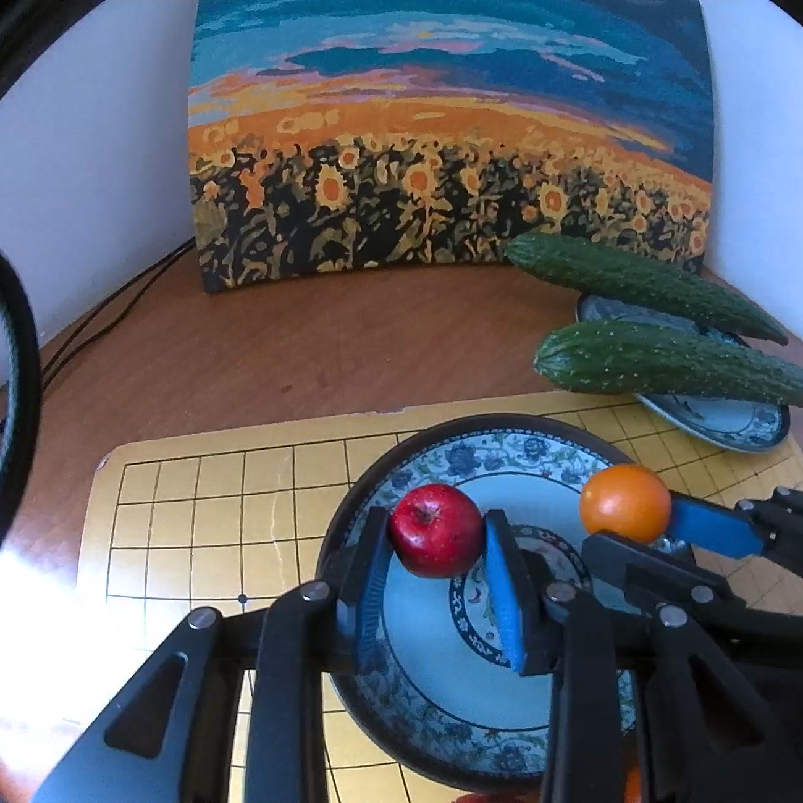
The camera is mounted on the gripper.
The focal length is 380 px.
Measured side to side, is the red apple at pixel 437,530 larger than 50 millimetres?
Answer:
no
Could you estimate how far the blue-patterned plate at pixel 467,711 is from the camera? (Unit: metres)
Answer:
Its depth is about 0.098 metres.
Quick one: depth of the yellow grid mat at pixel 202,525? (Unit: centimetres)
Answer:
Looks like 13.3 centimetres.
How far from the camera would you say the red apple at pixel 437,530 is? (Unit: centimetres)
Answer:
About 10.6 centimetres.
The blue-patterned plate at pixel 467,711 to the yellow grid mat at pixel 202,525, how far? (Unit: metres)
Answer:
Approximately 0.125 metres.
